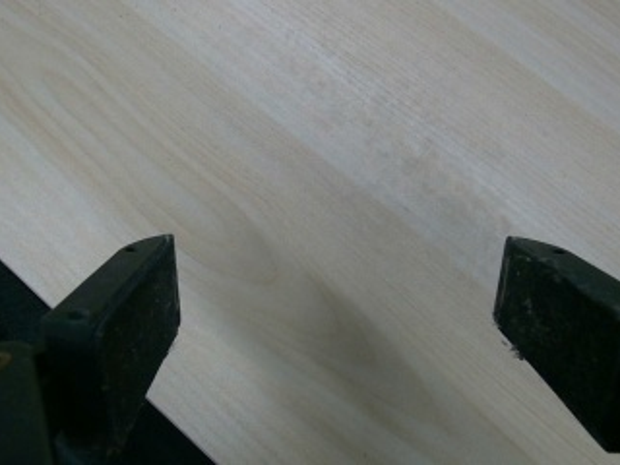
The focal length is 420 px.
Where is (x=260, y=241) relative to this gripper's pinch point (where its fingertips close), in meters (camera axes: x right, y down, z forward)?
(-0.024, -0.003, 0.038)

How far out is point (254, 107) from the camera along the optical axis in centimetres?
15.8

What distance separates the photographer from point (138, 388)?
78 mm

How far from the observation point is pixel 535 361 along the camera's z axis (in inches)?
3.37

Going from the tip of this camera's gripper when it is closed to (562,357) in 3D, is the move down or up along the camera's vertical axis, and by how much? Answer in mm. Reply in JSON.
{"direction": "down", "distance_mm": 17}

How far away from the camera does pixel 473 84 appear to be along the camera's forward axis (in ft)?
0.525

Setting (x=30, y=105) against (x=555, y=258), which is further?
(x=30, y=105)

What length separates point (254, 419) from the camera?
0.142 metres

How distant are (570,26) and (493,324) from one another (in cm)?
11.9

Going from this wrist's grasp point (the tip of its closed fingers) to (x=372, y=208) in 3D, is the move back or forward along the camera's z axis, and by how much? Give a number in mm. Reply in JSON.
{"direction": "forward", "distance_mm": 40}

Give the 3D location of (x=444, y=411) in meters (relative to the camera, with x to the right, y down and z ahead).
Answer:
(0.045, 0.060, 0.143)

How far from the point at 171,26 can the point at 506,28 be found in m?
0.130

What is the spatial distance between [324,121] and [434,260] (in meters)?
0.065

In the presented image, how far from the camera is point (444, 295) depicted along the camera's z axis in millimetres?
148

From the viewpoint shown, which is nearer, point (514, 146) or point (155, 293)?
point (155, 293)

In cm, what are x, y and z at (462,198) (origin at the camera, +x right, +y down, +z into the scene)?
(5.5, -1.2, 15.3)

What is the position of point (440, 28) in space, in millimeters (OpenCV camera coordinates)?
(50, -79, 163)

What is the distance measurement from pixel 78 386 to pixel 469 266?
12.6 centimetres

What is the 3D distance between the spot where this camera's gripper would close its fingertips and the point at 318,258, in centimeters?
3.8

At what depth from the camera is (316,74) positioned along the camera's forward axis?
0.526 ft

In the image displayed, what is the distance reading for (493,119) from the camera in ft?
0.518

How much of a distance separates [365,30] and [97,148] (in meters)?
0.112

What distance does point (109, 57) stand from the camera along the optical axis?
161 mm

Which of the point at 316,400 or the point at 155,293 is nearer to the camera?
the point at 155,293

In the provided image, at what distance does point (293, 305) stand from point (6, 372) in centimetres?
9.6
